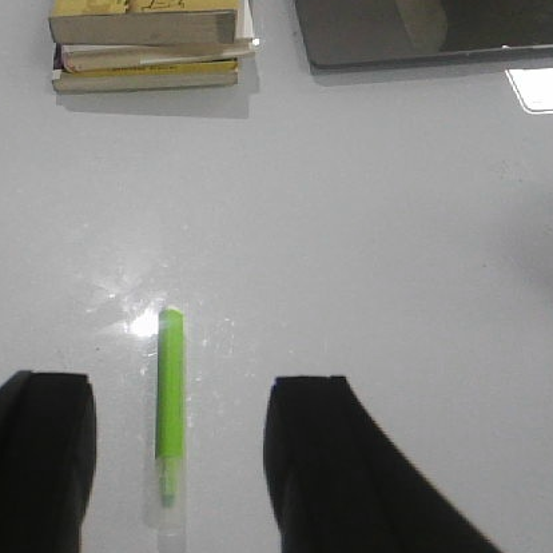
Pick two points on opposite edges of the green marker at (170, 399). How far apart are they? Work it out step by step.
True size ≈ 12.6 cm
Edges: (168, 525), (172, 307)
Size in pixels = √((172 − 168)² + (525 − 307)²) = 218 px
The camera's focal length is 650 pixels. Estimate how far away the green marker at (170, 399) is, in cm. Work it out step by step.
Depth = focal length × true size ÷ size in pixels = 650 × 12.6 ÷ 218 = 37.6 cm
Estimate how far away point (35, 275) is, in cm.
44.6
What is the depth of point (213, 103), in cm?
53.6
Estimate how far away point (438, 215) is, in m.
0.459
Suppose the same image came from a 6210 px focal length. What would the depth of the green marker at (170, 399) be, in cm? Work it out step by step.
Depth = focal length × true size ÷ size in pixels = 6210 × 12.6 ÷ 218 = 358.9 cm
